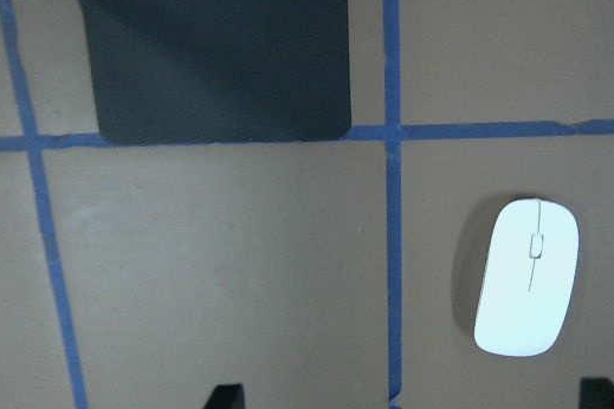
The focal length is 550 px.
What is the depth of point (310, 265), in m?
0.374
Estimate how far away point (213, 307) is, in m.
0.384
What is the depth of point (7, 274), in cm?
38.2
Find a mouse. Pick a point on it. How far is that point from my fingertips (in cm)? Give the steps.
Where the fingertips would meet: at (408, 391), depth ~ 16.0 cm
Mouse: at (529, 273), depth ~ 35.2 cm
Forward = object depth - fingertip depth = 35.2 - 16.0 = 19.2 cm
Right of the fingertips ~ 9.2 cm
Down from the fingertips ~ -0.7 cm
Distance = sqrt(forward**2 + right**2 + down**2) = sqrt(19.2**2 + 9.2**2 + (-0.7)**2) = 21.3 cm
